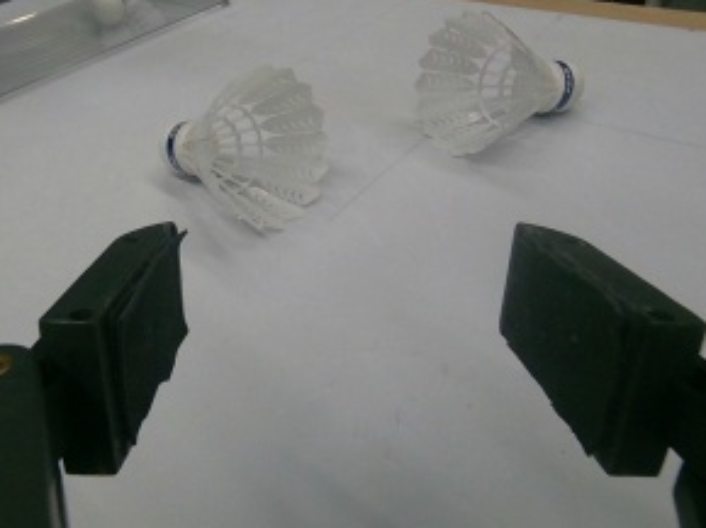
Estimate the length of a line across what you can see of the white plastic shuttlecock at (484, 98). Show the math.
Actual size: about 5.5 cm
Edges: (451, 152), (520, 41)
Size in the image = sqrt((520 - 451)^2 + (152 - 41)^2) = 131 px
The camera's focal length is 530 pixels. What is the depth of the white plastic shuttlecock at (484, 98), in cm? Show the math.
Distance from the camera = focal length * actual size / size in the image = 530 * 5.5 / 131 = 22.3 cm
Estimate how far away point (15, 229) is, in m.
0.239
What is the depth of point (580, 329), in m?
0.082
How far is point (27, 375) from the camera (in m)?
0.064
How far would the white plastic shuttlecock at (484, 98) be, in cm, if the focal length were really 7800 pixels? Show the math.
Distance from the camera = focal length * actual size / size in the image = 7800 * 5.5 / 131 = 327.5 cm
